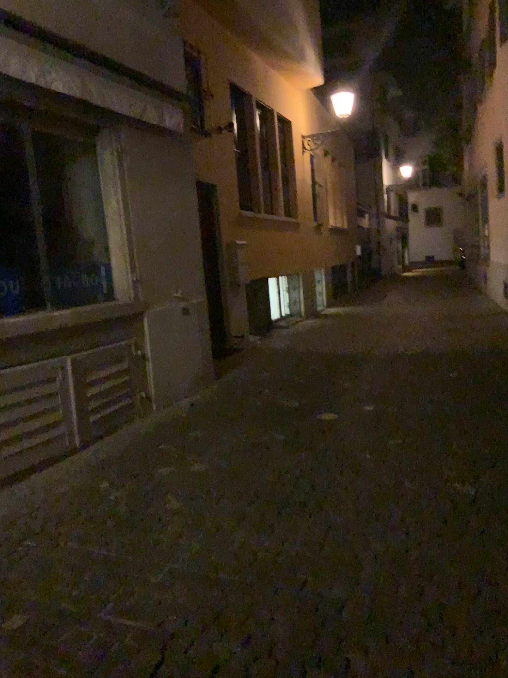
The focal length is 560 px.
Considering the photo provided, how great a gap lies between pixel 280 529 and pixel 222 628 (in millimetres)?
828

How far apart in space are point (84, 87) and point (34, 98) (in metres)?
0.41

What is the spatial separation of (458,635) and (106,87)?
4.44 m

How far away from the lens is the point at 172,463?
409cm

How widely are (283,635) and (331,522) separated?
968mm

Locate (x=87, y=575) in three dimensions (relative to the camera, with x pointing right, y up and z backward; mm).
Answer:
(-795, -1167, -2707)

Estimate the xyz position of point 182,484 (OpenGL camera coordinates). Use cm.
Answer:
(-46, -101, -371)

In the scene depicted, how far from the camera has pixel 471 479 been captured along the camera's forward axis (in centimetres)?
354

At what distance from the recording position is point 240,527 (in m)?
3.12

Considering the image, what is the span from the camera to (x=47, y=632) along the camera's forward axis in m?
2.31

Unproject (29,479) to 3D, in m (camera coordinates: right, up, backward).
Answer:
(-1.53, -1.01, -3.85)

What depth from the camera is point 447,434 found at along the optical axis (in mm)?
4293

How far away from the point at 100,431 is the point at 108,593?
232 centimetres

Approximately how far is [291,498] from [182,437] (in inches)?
57.1

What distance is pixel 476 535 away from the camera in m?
2.94

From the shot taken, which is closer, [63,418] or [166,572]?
[166,572]

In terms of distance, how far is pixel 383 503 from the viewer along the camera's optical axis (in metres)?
3.34

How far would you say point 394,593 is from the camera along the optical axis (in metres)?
2.49

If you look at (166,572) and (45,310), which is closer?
(166,572)

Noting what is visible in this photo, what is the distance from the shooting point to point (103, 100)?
15.0ft
